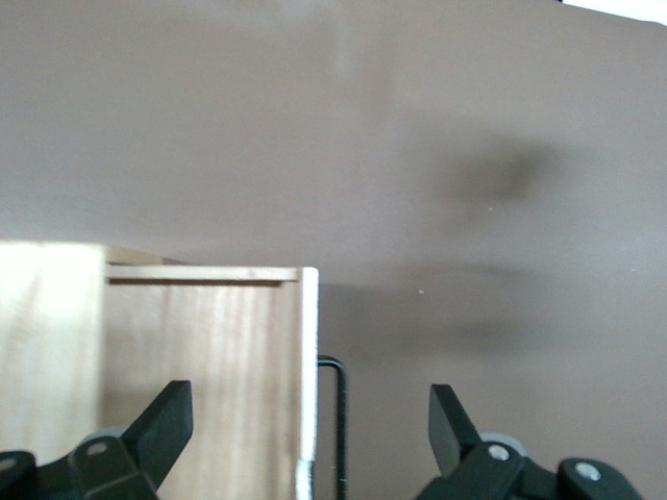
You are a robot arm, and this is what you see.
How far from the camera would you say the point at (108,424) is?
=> Approximately 0.268 m.
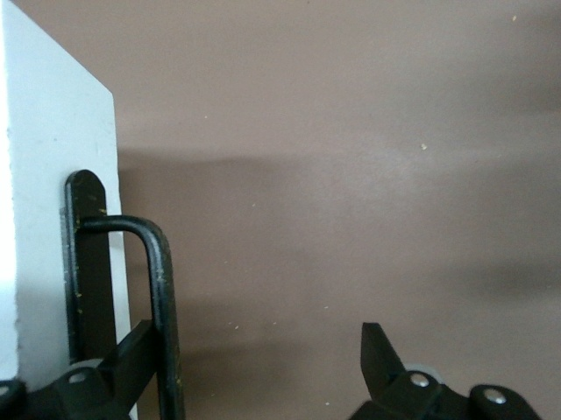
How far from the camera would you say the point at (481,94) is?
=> Approximately 0.306 m.
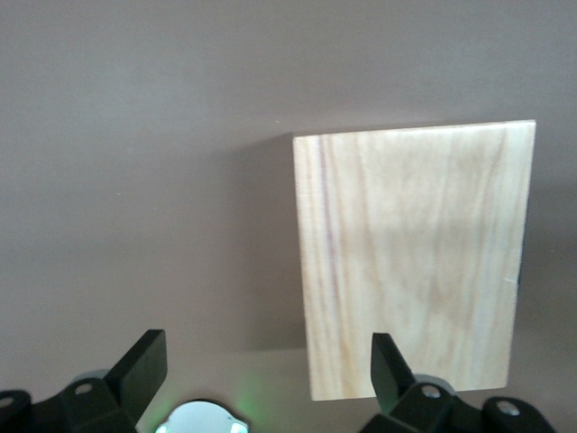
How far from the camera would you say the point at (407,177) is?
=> Approximately 0.382 m.
